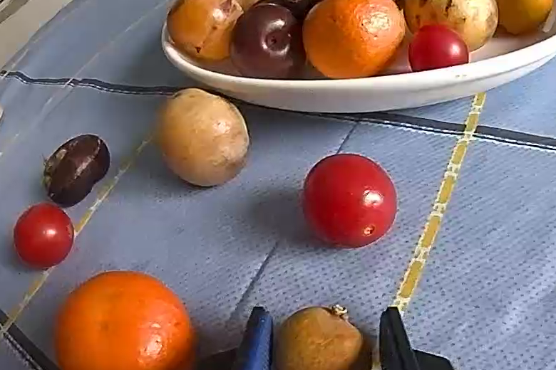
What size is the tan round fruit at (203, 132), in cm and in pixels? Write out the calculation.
Real span: about 3.9 cm
Endpoints: (193, 186), (211, 93)
Apparent span = sqrt((211 - 193)^2 + (186 - 93)^2) = 95 px
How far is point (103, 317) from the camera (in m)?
0.11
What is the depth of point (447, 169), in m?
0.17
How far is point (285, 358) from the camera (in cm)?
11.3
